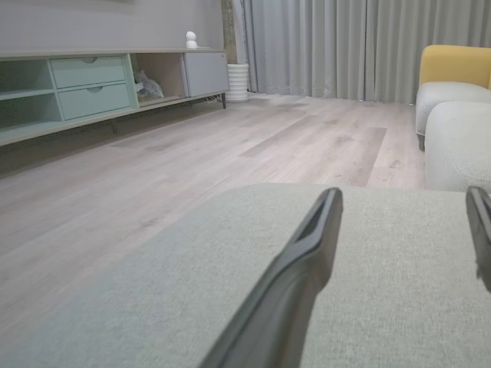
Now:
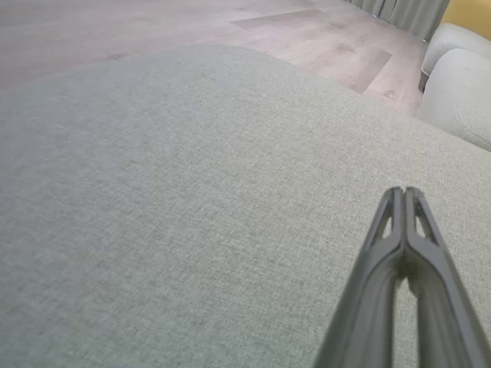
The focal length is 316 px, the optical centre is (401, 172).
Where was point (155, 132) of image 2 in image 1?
[191, 296]
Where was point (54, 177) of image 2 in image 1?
[119, 366]
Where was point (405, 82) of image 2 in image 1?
[406, 148]
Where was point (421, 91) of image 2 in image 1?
[422, 151]
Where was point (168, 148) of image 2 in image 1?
[203, 307]
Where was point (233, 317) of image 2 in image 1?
out of view
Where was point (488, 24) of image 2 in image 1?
[461, 69]
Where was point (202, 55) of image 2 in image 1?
[216, 208]
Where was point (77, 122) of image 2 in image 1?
[127, 310]
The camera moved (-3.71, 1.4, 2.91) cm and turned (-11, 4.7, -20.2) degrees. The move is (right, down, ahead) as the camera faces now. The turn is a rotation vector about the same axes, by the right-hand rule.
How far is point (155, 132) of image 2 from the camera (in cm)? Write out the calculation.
In image 1: (191, 296)
Lens distortion: too large to triangulate
Estimated depth ≈ 22.5 cm
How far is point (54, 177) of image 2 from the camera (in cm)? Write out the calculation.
In image 1: (119, 366)
Lens distortion: too large to triangulate
Estimated depth ≈ 16.8 cm
